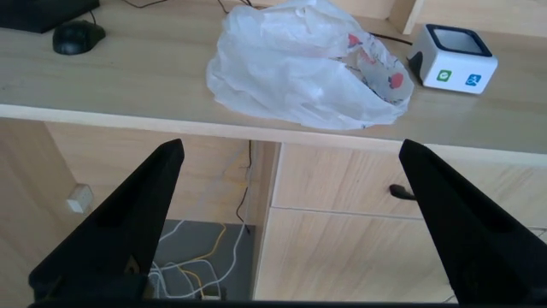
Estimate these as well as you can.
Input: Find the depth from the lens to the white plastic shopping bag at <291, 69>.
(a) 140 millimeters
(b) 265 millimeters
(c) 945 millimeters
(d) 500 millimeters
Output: (b) 265 millimeters
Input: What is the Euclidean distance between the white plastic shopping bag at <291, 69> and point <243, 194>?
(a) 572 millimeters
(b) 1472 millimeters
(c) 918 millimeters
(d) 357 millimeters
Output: (c) 918 millimeters
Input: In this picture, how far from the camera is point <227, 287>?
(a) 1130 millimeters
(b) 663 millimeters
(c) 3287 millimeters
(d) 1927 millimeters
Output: (a) 1130 millimeters
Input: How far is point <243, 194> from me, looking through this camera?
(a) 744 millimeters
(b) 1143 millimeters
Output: (b) 1143 millimeters
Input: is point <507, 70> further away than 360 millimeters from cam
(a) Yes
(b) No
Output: (a) Yes
